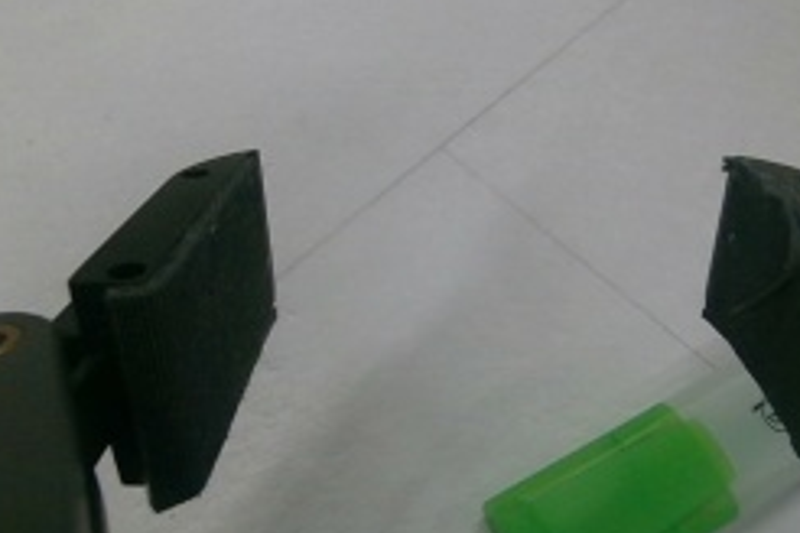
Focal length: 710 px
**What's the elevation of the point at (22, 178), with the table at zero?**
0 mm

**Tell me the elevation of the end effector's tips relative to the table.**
48 mm

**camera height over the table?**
141 mm

